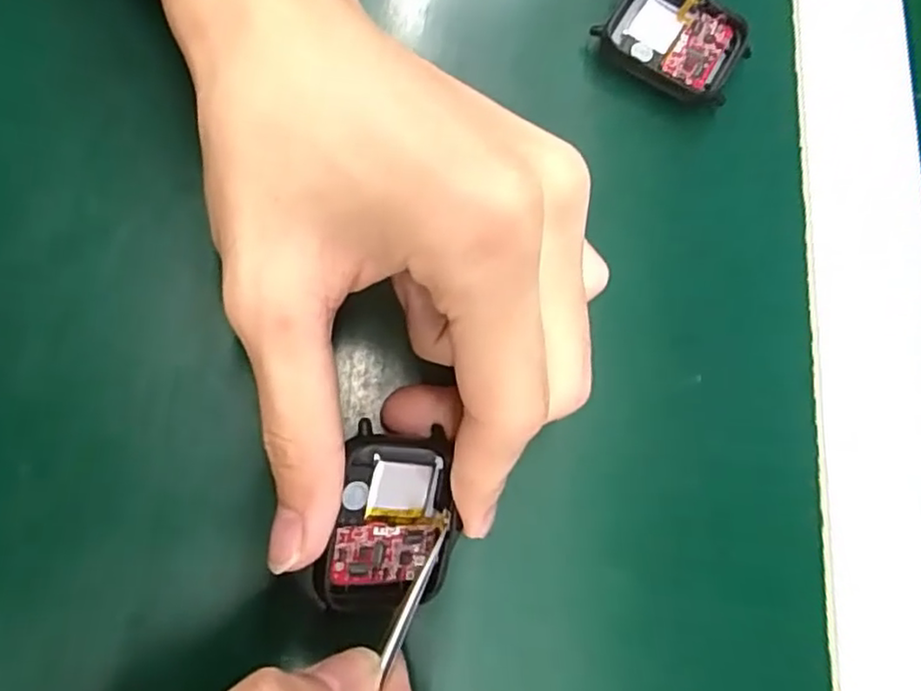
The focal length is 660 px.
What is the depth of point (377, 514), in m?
0.17
